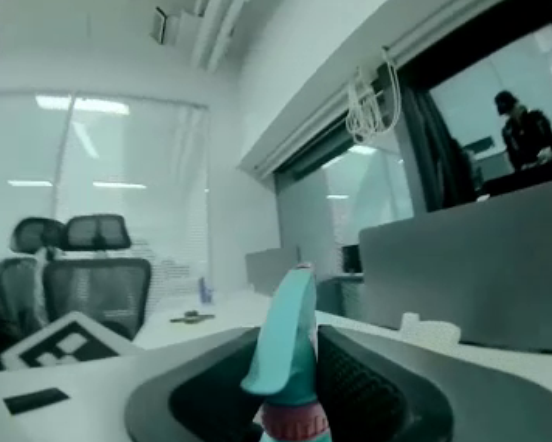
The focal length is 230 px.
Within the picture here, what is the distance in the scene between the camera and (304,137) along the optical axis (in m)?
1.379

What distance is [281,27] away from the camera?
1289 millimetres

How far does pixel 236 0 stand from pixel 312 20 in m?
0.826

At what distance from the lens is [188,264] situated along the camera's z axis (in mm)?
1728

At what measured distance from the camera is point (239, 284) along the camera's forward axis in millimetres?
1842

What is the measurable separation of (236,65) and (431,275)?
98.87 inches

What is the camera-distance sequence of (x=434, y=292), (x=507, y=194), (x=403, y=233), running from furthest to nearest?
(x=403, y=233) → (x=434, y=292) → (x=507, y=194)

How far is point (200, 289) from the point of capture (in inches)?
45.49

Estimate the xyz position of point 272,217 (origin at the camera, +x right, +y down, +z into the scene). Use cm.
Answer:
(-3.5, -2.6, 204.3)

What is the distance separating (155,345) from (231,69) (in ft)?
7.884

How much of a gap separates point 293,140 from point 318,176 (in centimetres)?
64.2

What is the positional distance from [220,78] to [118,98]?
950 mm

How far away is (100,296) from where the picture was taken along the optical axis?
908mm

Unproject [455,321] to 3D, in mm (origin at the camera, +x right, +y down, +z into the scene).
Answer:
(311, 181, 329)

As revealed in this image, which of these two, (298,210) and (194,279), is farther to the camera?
(298,210)

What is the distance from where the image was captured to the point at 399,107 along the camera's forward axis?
0.786m

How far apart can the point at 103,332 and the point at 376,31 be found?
1.101 m

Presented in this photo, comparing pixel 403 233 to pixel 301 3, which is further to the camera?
pixel 301 3

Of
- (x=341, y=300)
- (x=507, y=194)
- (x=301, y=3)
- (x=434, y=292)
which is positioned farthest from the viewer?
(x=341, y=300)

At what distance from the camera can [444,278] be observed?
0.352 metres

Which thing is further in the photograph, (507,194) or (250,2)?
(250,2)

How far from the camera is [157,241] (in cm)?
167.2

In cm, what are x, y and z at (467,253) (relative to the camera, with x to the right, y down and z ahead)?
(31.0, 5.6, 31.1)
